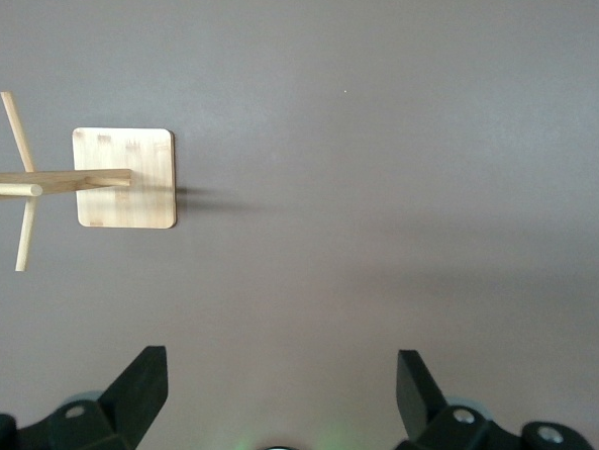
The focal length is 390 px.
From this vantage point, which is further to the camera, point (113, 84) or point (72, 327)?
point (72, 327)

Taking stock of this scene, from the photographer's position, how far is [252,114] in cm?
61.9

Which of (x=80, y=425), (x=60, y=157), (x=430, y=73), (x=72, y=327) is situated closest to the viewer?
(x=80, y=425)

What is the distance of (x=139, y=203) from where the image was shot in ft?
2.097

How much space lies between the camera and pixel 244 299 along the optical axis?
2.197 ft

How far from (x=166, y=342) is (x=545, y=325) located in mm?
658

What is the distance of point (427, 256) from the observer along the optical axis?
2.119 ft

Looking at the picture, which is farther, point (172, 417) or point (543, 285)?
point (172, 417)

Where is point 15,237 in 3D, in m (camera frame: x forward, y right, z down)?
(0.668, -0.482, 0.020)

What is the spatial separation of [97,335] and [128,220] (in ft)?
0.719

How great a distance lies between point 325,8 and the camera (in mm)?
589

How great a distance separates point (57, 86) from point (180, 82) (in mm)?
198

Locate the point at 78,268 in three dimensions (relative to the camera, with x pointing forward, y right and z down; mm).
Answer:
(673, -378, 74)

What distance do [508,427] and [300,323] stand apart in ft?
1.384

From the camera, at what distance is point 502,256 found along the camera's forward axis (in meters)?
0.642

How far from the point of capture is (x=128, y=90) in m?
0.620

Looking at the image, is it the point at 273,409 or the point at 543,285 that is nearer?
the point at 543,285

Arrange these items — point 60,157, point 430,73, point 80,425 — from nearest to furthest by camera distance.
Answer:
point 80,425 < point 430,73 < point 60,157

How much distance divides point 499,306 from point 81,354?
2.410ft

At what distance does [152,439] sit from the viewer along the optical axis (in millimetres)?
721

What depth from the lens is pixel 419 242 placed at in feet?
2.108

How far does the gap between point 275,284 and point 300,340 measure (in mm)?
109

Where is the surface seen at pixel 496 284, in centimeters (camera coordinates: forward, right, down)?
(65.0, 33.2, 10.0)
